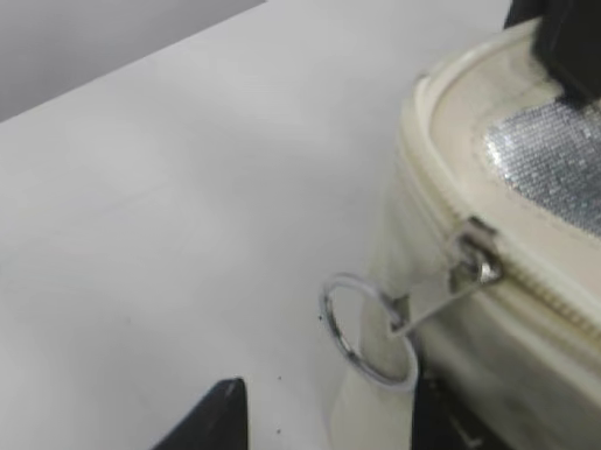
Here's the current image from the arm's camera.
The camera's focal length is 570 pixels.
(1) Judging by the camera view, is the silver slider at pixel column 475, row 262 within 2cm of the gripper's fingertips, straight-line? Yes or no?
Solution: no
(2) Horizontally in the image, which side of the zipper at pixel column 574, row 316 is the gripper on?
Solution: left
